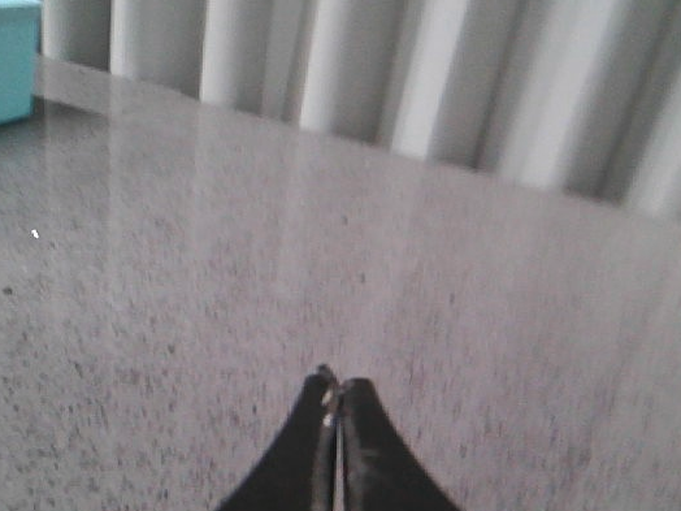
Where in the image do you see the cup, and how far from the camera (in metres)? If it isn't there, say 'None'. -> None
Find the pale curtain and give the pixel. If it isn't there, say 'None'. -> (x=443, y=65)
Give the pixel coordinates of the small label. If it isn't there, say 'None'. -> None
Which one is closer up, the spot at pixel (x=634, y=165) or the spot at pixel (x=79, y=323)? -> The spot at pixel (x=79, y=323) is in front.
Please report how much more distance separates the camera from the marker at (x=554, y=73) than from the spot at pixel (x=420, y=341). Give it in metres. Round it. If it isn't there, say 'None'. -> None
